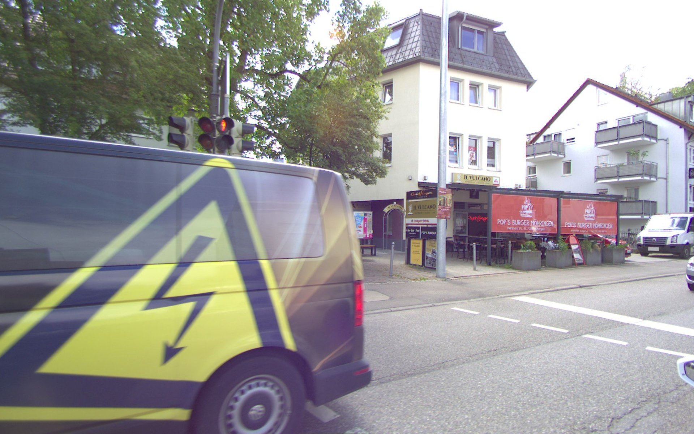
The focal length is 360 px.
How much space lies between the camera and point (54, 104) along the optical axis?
21.3 feet

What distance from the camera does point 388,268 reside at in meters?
2.71

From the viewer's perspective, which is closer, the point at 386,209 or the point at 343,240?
the point at 343,240

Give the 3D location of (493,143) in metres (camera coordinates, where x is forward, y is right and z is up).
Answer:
(19.82, 8.01, 4.08)

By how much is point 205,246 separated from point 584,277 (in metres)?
11.0

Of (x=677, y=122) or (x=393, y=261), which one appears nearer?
(x=393, y=261)

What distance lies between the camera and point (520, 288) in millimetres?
8309

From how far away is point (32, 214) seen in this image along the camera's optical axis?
170 cm

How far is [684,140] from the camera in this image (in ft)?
82.1

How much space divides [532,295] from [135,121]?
8382 millimetres

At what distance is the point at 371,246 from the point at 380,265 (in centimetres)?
16

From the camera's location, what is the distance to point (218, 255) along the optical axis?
2.08 metres

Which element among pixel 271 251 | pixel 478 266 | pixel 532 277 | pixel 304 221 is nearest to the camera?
pixel 271 251

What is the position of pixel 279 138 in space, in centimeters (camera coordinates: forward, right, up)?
(1293, -253, 283)

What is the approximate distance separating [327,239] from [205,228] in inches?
31.8

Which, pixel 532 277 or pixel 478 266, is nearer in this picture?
pixel 532 277

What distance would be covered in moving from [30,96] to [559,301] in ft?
33.0

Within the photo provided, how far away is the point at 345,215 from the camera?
2627 millimetres

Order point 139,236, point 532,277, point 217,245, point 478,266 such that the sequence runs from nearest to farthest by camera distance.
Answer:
point 139,236 → point 217,245 → point 532,277 → point 478,266

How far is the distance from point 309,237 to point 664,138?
32606 mm

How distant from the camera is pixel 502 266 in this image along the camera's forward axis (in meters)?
11.9

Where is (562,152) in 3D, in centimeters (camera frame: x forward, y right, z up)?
(3140, 1876, 571)

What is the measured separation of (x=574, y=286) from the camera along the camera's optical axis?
882cm
